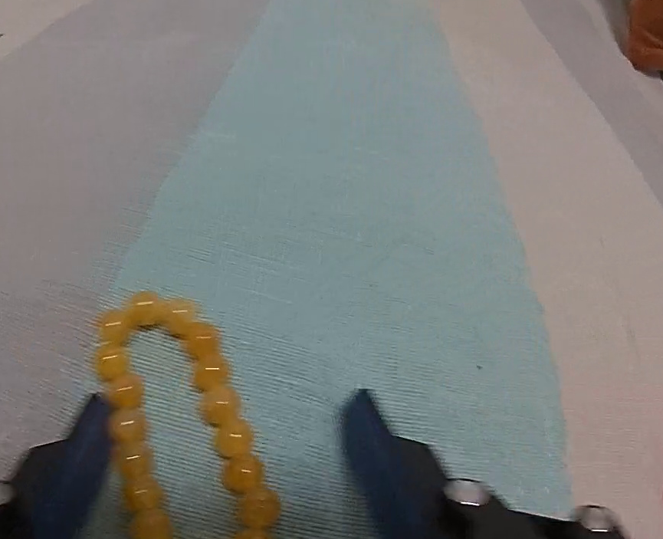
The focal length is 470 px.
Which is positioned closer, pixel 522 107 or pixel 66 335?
pixel 66 335

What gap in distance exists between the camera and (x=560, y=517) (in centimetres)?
11.2

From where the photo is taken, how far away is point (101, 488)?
0.089 m

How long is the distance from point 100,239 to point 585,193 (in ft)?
0.782

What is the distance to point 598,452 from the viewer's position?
128 millimetres

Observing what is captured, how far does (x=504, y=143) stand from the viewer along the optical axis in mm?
243

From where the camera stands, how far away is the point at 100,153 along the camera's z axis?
0.169m

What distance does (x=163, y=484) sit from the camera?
96 mm

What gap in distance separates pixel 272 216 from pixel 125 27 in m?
0.203

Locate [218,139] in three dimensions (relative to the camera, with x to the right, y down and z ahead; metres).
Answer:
(-0.046, -0.055, 0.189)

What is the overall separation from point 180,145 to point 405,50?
0.193 m

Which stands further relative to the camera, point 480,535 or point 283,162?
point 283,162

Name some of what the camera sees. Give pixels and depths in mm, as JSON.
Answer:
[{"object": "striped bed sheet", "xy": [355, 187], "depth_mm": 185}]

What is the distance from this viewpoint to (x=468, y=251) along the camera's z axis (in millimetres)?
175

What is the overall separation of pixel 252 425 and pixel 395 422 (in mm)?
39

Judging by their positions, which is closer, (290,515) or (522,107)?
(290,515)

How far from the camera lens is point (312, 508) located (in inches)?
4.01

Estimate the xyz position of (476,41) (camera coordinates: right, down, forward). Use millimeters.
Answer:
(132, -191, 356)
